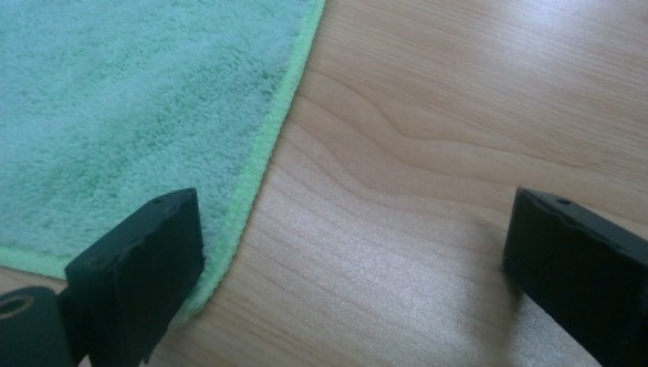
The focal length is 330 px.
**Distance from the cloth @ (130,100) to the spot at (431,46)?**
~0.119 m

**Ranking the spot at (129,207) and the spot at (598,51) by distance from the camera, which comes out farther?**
the spot at (598,51)

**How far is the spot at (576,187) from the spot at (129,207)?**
~0.141 m

